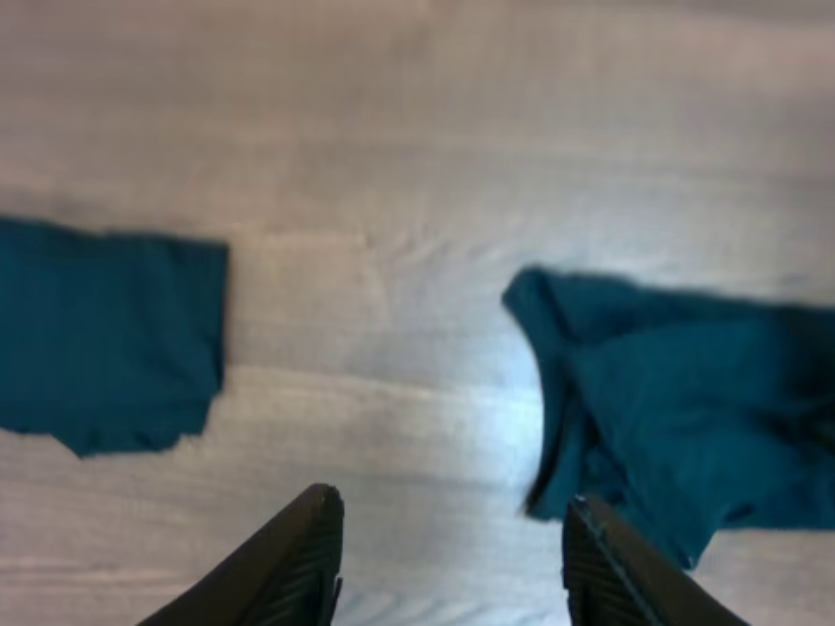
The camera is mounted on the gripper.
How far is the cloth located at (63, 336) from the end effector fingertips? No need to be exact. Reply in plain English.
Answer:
approx 17 inches
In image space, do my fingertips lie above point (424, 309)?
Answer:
No.
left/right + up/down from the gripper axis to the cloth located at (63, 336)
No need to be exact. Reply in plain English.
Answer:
It's 11 inches left and 5 inches down.
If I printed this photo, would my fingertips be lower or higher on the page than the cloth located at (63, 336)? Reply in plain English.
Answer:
The fingertips are lower in the photo.
